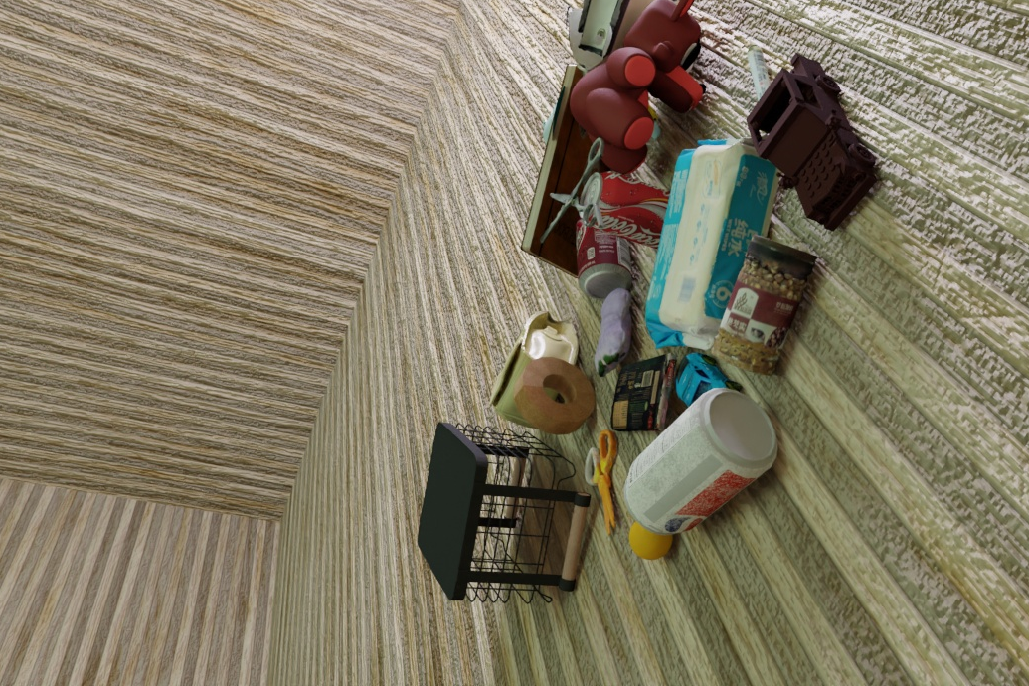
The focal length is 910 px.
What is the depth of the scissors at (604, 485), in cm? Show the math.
Edges: (611, 430), (609, 534)
Actual span parallel to the image plane ≈ 11.2 cm
Span in the image = √((611 - 609)² + (534 - 430)²) = 104 px
Distance = focal length · actual span / span in the image = 910 · 11.2 / 104 = 98.0 cm
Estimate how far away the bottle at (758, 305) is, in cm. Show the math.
Edges: (786, 245), (741, 367)
Actual span parallel to the image plane ≈ 10.8 cm
Span in the image = √((786 - 741)² + (367 - 245)²) = 130 px
Distance = focal length · actual span / span in the image = 910 · 10.8 / 130 = 75.6 cm
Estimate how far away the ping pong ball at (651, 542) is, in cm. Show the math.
Edges: (628, 532), (671, 548)
Actual span parallel to the image plane ≈ 4.1 cm
Span in the image = √((671 - 628)² + (548 - 532)²) = 46 px
Distance = focal length · actual span / span in the image = 910 · 4.1 / 46 = 81.1 cm
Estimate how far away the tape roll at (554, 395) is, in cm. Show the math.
Edges: (514, 395), (595, 395)
Actual span parallel to the image plane ≈ 9.5 cm
Span in the image = 595 - 514 = 81 px
Distance = focal length · actual span / span in the image = 910 · 9.5 / 81 = 106.7 cm
